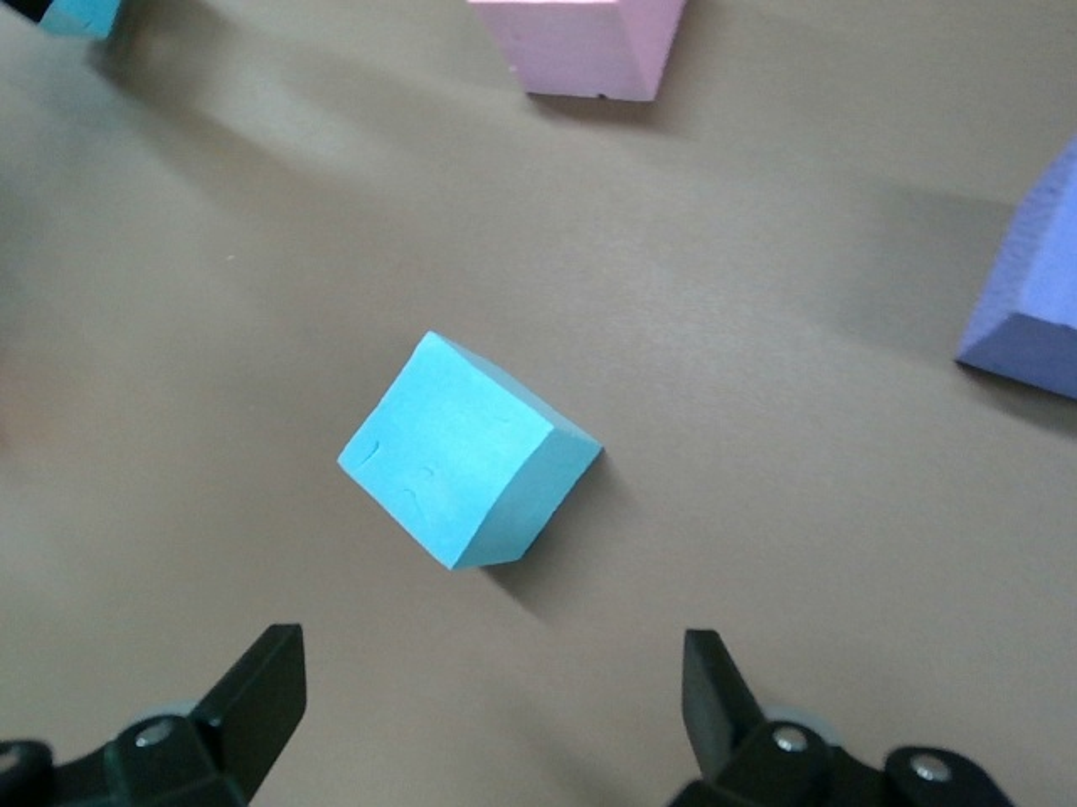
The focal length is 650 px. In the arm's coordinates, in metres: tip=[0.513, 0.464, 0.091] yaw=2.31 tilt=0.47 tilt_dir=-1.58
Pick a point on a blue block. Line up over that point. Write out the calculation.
Blue block: pixel (468, 461)
Spot straight below the gripper: (603, 603)
Error right in the picture ≈ -0.029 m
Error up in the picture ≈ 0.052 m
Picture right, in the arm's axes = (cos(yaw), sin(yaw)) = (cos(2.31), sin(2.31)) = (-0.674, 0.739)
Picture up, in the arm's axes = (-sin(yaw), cos(yaw)) = (-0.739, -0.674)
Move = error right × picture right + error up × picture up = -0.029 × (-0.674, 0.739) + 0.052 × (-0.739, -0.674) = (-0.019, -0.056) m
Goal = tip + move = (0.513, 0.464) + (-0.019, -0.056) = (0.494, 0.408) m
Distance to move = √((-0.019)² + (-0.056)²) = 0.059 m
Already lined up (within 0.02 m)? 0.059 ≥ 0.02, so no
